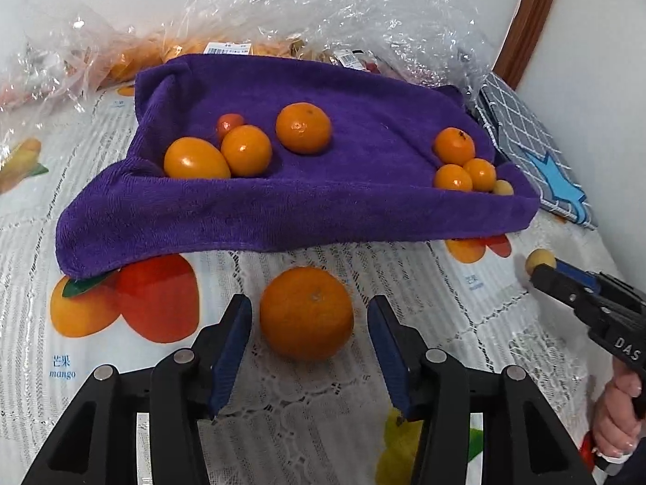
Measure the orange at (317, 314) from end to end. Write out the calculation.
True size ≈ 3.8 cm
Edges: (259, 314), (353, 314)
Apparent size = 353 - 259 = 94 px
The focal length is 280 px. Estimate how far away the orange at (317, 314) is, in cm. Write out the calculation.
Distance from the camera = focal length · true size / apparent size = 280 · 3.8 / 94 = 11.3 cm
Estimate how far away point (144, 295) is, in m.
0.116
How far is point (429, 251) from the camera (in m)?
0.179
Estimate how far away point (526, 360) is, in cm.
13.4
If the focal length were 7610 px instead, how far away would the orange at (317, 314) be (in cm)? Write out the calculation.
Distance from the camera = focal length · true size / apparent size = 7610 · 3.8 / 94 = 307.6 cm
